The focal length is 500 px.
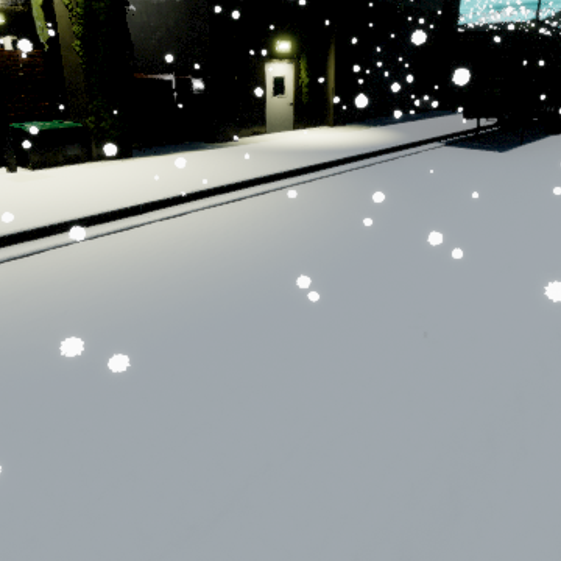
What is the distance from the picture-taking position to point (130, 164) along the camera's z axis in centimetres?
1224

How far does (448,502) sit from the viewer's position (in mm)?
3205

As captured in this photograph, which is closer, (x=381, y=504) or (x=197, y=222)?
(x=381, y=504)

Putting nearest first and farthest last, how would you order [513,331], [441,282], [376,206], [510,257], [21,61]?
[513,331] → [441,282] → [510,257] → [376,206] → [21,61]

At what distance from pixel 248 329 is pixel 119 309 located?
5.08 feet

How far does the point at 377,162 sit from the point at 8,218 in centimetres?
998

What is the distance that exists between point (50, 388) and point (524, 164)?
13184 millimetres

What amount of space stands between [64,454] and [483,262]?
5.54 metres

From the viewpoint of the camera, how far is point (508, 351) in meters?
4.73

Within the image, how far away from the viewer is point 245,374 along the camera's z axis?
14.8 ft

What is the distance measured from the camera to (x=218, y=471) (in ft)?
11.5

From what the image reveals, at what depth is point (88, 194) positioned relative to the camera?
9.49 m

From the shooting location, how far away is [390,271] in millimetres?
6542

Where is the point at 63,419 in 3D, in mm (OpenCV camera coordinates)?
(-1647, 1043, 4001)

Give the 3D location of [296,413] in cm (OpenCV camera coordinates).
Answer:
(14, 102, 401)

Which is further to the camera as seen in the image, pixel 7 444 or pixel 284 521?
pixel 7 444

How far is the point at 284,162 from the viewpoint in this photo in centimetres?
1232

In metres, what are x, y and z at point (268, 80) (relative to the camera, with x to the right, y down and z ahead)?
(-0.38, -6.98, 16.77)

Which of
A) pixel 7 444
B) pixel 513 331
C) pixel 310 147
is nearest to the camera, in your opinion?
pixel 7 444

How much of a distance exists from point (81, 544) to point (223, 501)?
2.68 ft

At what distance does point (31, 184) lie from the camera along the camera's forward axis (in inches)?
404

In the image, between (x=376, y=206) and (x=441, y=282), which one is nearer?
(x=441, y=282)

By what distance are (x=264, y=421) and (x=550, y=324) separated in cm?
328
